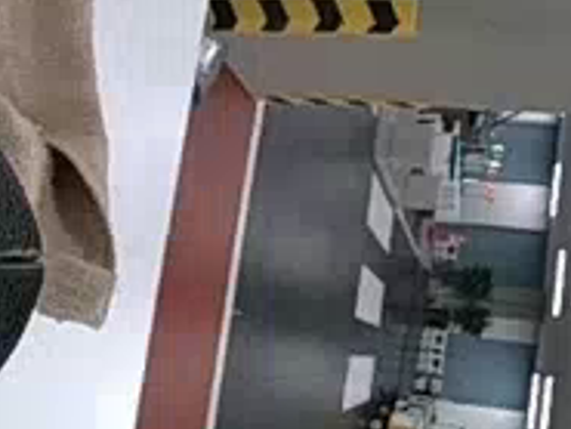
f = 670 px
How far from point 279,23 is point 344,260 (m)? 3.62 metres.
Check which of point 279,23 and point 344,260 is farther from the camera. Point 344,260.
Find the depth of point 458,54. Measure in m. 2.38 metres.
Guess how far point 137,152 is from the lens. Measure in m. 0.51 metres.
